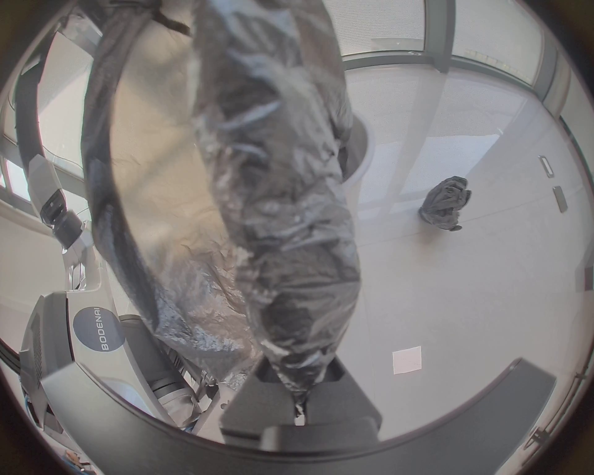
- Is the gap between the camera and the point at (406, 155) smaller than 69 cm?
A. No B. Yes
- B
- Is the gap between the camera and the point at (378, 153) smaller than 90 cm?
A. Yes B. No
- A
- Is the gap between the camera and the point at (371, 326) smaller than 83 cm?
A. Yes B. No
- A
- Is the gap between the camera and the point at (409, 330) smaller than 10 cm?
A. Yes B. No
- B
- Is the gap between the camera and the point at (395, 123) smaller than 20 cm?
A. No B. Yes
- A
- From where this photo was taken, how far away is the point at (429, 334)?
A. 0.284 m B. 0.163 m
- A
